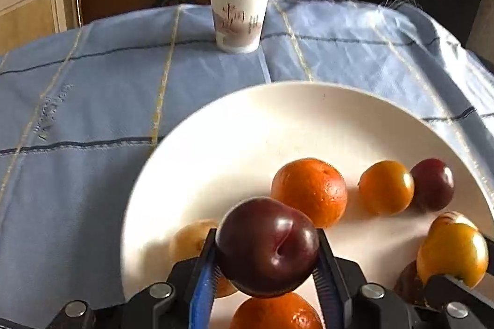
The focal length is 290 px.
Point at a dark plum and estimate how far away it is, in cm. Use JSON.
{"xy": [268, 247], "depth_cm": 9.4}
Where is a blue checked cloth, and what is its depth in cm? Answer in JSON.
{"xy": [36, 139], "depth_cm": 22.0}
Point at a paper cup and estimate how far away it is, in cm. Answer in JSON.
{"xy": [240, 13], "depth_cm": 27.7}
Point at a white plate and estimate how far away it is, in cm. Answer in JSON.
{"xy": [223, 135], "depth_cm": 20.9}
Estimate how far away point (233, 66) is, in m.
0.30
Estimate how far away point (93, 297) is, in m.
0.15
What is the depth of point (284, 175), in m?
0.17
